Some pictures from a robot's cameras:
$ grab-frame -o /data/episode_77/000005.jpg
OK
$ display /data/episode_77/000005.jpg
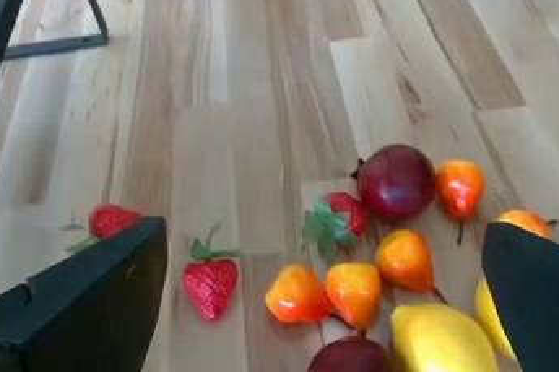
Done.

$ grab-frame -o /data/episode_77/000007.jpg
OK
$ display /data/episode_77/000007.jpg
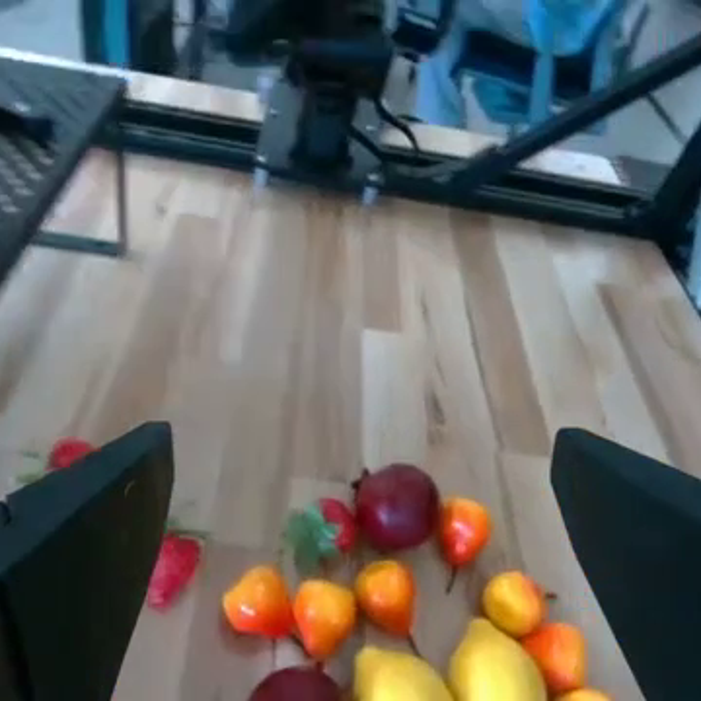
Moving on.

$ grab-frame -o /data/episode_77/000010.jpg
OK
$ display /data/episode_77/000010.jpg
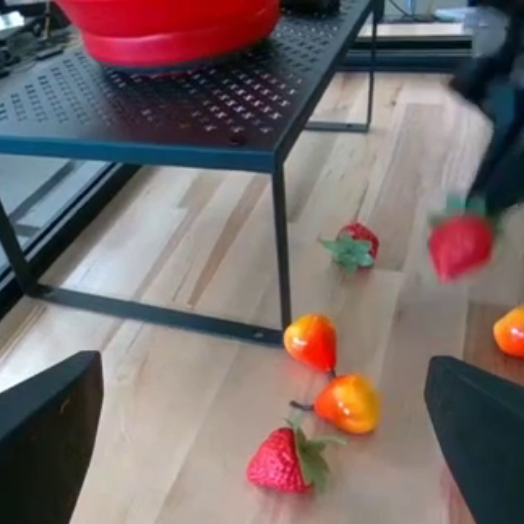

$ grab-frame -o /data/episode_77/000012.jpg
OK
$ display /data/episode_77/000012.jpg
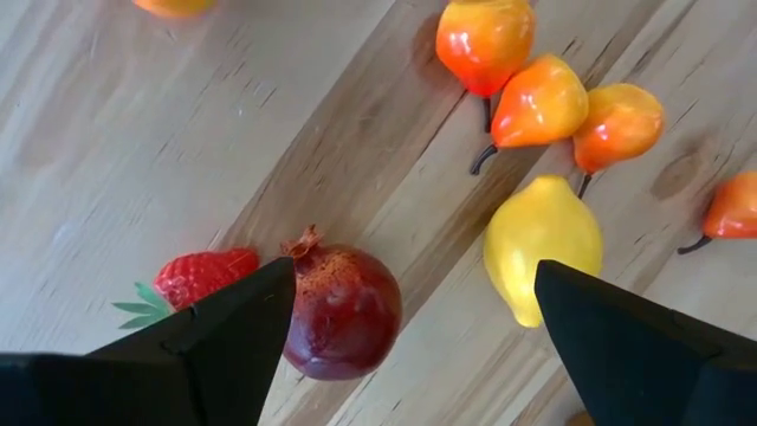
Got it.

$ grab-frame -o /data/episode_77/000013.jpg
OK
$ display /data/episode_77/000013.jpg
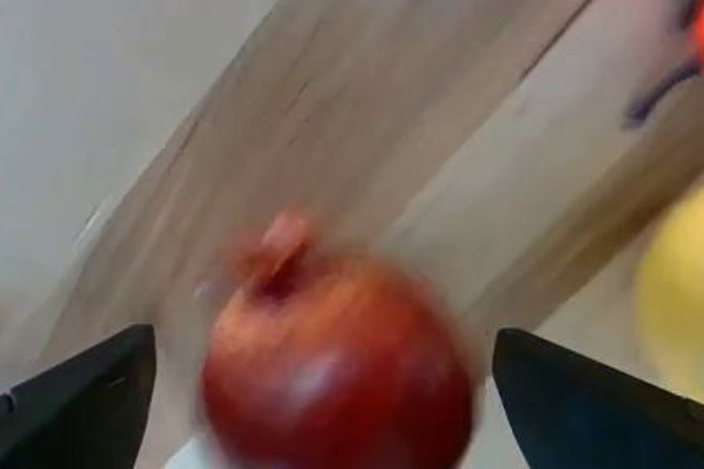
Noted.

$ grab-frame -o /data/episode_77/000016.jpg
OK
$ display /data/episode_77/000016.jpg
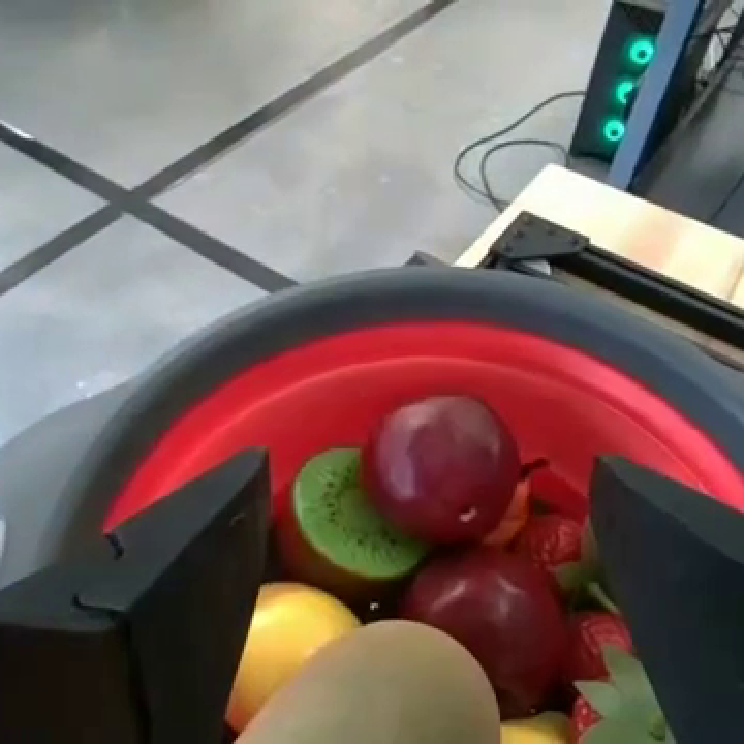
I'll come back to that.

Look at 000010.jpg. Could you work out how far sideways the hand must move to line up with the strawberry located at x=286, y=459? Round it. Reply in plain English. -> I'd say 2 cm to the right.
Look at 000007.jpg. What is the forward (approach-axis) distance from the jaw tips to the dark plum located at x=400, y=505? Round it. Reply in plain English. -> Close to 20 cm.
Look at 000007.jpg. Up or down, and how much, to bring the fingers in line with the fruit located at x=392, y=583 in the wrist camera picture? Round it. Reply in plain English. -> A correction of 17 cm down.
